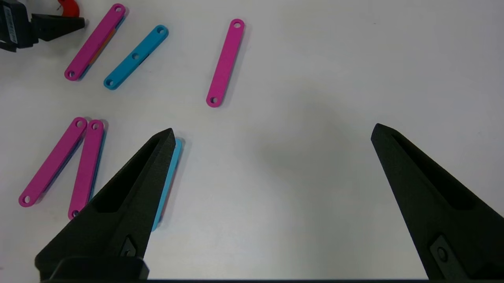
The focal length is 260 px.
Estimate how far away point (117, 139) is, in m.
0.34
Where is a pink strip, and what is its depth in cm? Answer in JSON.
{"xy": [237, 26], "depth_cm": 35.7}
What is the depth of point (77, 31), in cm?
37.1
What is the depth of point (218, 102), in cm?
33.3
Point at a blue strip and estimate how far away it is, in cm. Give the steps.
Pixel: (158, 34)
Edges: (107, 87), (165, 27)
Size in pixels = √((165 − 107)² + (87 − 27)²) = 83 px
True size ≈ 11.6 cm
Distance = focal length × true size ÷ size in pixels = 260 × 11.6 ÷ 83 = 36.3 cm
